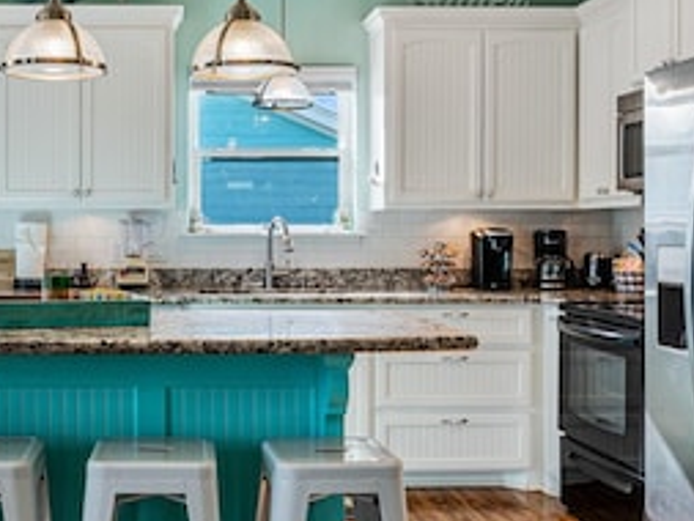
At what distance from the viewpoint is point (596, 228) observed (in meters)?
5.77

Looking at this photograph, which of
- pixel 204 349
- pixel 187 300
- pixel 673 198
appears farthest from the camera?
pixel 187 300

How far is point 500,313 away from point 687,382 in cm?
183

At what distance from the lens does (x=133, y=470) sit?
227 cm

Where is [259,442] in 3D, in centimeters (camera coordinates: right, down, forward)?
(-24, 49, 274)

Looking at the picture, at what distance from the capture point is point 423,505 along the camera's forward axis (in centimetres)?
479

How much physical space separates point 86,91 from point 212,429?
109 inches

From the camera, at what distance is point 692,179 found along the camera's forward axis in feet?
10.5

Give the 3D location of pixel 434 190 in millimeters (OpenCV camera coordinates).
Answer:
(428, -360, 5326)

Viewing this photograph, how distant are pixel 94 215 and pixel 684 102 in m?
3.14

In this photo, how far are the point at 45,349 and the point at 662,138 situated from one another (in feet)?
6.92

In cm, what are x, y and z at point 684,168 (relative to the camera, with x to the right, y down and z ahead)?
(100, -28, 328)

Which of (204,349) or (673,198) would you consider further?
(673,198)

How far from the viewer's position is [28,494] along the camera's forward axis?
227 centimetres

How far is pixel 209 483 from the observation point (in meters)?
2.30

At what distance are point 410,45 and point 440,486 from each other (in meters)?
2.20

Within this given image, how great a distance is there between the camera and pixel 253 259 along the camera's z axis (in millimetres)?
5511

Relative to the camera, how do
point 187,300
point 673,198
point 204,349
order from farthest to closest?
point 187,300
point 673,198
point 204,349

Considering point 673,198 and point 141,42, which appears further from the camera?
point 141,42

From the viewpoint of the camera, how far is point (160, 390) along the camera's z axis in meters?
2.68

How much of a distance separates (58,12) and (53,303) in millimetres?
814

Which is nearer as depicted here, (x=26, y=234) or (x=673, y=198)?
(x=673, y=198)

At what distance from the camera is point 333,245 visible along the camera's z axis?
5.60m
